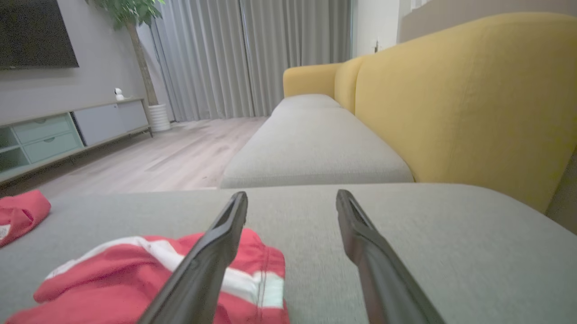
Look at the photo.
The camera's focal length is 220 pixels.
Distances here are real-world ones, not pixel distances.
Input: Pixel (182, 274) to pixel (355, 308), how far?
Output: ~0.19 m
Input: Let me check the distance from pixel (171, 46) to pixel (170, 39).
Output: ~0.10 m
Input: Which lies at the greater depth: pixel (170, 39) or pixel (182, 274)?
Output: Pixel (170, 39)
Input: Estimate how far from the lens pixel (278, 61) is.
Output: ~3.37 m
Input: Ranking pixel (166, 169) and pixel (171, 46) by distance from the camera, which comes out farther?
Output: Pixel (171, 46)
Input: Answer this for the image: pixel (461, 223) closer to the camera than pixel (355, 308)? Return a boolean.
Output: False
Input: Pixel (278, 61) to pixel (166, 169), how far?
Output: ~2.52 m
